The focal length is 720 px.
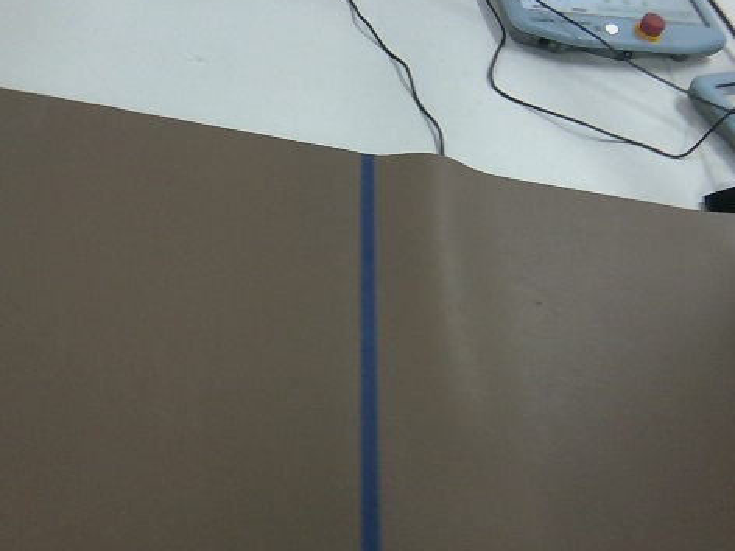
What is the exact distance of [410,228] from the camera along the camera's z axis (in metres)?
0.511

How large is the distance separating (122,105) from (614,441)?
1.650 ft

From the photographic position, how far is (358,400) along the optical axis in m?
0.426

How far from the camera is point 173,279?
44.4 centimetres

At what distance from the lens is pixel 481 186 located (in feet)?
1.806

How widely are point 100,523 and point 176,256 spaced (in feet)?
0.551

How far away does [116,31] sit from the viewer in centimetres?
71.4

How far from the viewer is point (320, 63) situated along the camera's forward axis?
76.0 cm

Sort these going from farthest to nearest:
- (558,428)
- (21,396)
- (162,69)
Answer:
(162,69) → (558,428) → (21,396)

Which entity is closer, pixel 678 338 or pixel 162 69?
pixel 678 338

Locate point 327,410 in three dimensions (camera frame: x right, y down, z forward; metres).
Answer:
(-0.023, 0.078, 0.417)

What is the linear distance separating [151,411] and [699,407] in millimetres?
345

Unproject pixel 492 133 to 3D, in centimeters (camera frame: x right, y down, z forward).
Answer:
(13.1, -14.9, 75.8)

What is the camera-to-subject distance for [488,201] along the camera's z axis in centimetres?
54.3

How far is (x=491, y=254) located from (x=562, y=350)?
8.4cm

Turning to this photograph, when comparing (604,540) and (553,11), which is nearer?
(604,540)

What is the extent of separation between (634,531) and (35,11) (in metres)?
0.691

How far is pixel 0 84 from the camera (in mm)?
640

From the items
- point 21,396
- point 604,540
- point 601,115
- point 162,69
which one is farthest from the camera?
point 601,115

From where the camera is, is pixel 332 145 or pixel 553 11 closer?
pixel 332 145

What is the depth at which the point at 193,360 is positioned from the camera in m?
0.416

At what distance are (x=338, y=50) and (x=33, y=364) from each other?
0.507m

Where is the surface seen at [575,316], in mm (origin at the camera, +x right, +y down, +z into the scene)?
(142, 28, 499)
